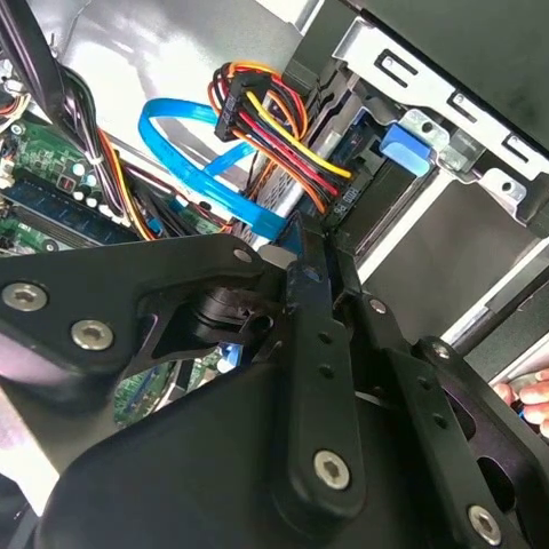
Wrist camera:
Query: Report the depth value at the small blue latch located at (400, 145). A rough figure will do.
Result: 14 cm
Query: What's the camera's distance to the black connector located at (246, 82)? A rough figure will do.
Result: 15 cm
